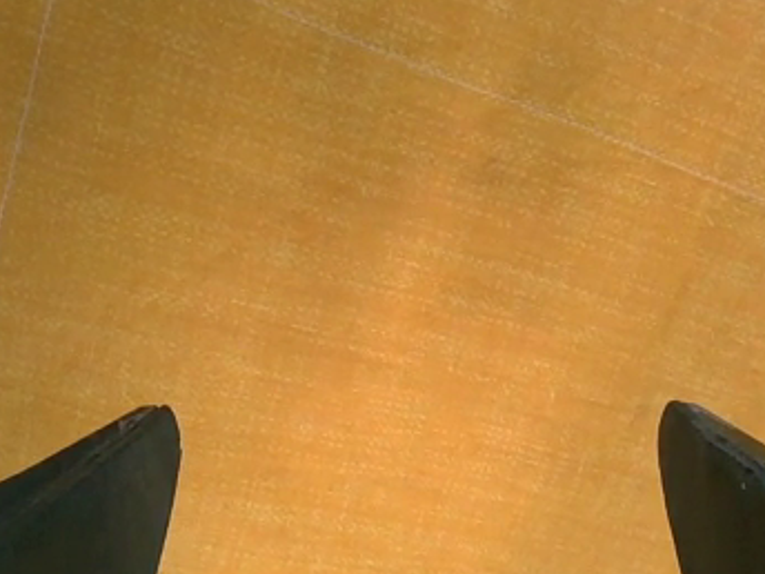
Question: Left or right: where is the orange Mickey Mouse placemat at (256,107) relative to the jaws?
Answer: left

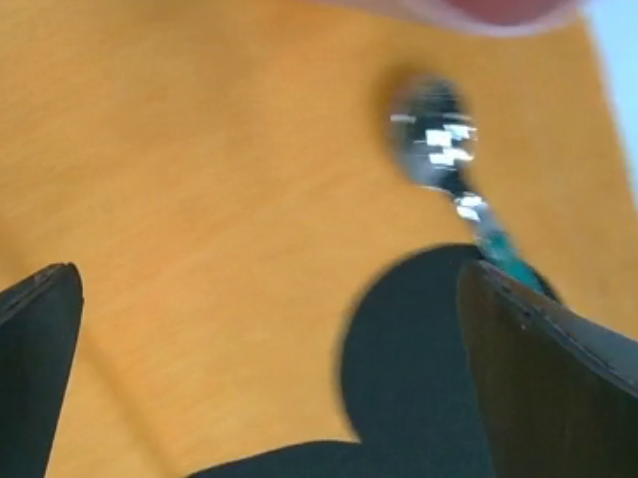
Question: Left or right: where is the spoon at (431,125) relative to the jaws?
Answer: right

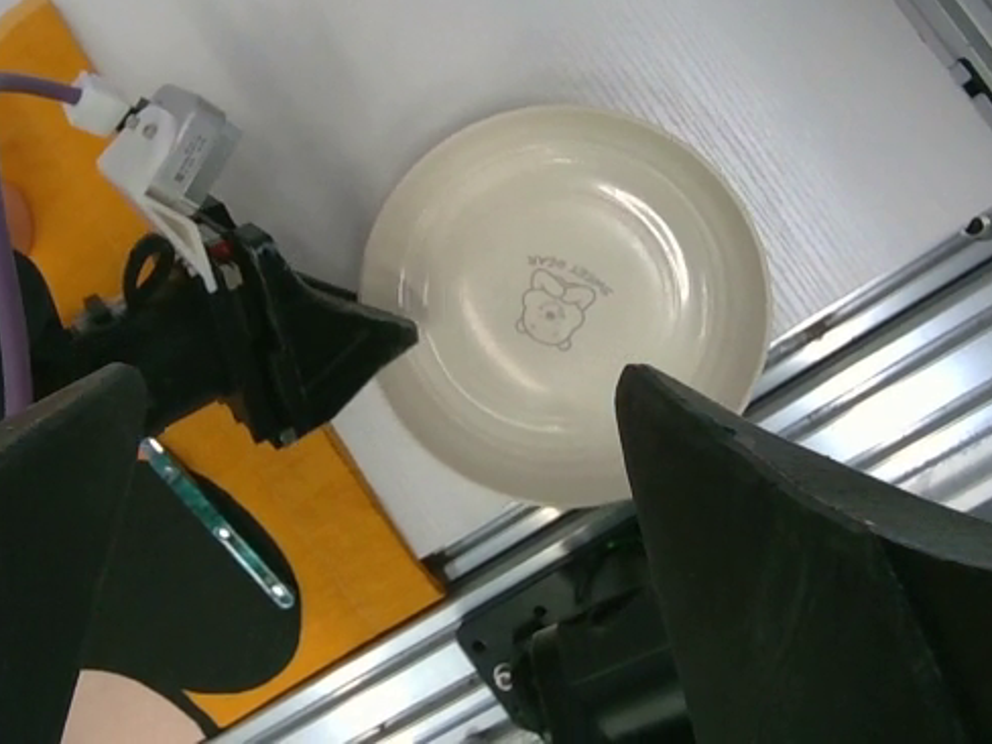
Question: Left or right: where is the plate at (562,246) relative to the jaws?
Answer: right

